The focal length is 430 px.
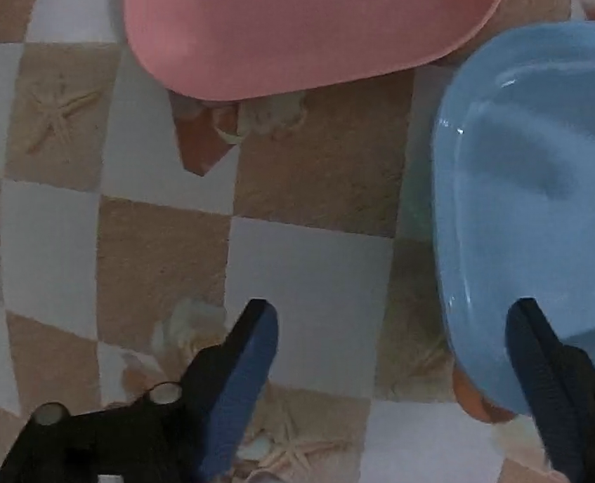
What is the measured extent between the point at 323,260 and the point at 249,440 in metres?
0.087

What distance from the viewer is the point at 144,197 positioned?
16.6 centimetres

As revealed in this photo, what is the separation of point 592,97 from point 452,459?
0.160 m

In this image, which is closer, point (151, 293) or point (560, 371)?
point (560, 371)

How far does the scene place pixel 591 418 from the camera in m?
0.061

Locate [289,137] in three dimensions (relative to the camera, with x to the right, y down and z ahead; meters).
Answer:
(-0.003, -0.037, 0.154)

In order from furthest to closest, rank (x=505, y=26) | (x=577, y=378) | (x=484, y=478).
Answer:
1. (x=484, y=478)
2. (x=505, y=26)
3. (x=577, y=378)

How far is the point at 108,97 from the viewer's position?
0.163 meters

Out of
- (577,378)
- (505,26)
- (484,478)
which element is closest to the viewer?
(577,378)

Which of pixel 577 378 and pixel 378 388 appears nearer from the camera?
pixel 577 378

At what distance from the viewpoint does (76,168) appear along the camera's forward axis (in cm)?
16.9

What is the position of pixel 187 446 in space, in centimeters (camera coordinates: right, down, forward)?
(-2.3, 4.0, 7.6)

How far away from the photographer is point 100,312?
6.94 inches

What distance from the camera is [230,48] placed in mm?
145

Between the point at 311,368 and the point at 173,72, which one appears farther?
the point at 311,368

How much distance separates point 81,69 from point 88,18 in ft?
0.077

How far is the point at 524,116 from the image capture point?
0.134 meters

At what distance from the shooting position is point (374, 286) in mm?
155

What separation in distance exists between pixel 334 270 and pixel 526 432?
0.109 m

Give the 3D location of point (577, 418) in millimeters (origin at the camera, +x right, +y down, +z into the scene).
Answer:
(49, 35, 63)

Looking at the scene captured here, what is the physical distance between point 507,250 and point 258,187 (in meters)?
0.094

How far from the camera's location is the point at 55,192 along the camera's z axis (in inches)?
6.77

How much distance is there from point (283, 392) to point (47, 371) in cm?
12.4
